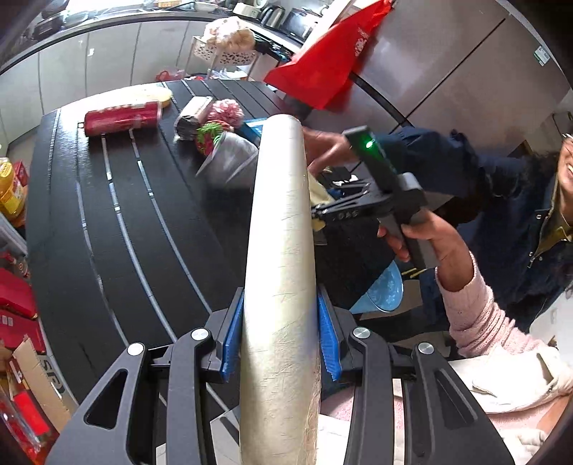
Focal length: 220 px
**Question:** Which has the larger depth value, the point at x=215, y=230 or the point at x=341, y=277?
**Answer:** The point at x=341, y=277 is the farther one.

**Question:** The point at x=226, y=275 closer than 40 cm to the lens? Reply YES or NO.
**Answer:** YES

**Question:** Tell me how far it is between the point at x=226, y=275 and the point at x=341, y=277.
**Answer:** Best guess: 20.5 cm.

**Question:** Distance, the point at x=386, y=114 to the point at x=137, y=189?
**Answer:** Best guess: 108.3 cm.

